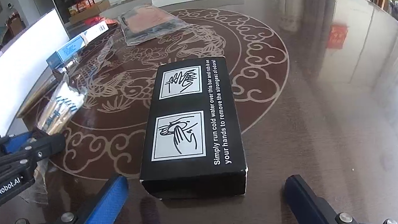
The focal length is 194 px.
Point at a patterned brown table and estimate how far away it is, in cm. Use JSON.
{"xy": [343, 94], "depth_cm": 16.1}
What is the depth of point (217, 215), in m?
0.115
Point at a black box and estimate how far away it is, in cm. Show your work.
Pixel: (195, 125)
Endpoints: (146, 130), (239, 125)
Apparent span = √((239 - 146)² + (130 - 125)²) = 93 px
Physical span ≈ 5.9 cm
Distance from the camera = focal length × physical span / apparent span = 194 × 5.9 / 93 = 12.3 cm
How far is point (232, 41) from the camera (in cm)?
23.7
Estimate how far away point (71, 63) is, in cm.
25.3
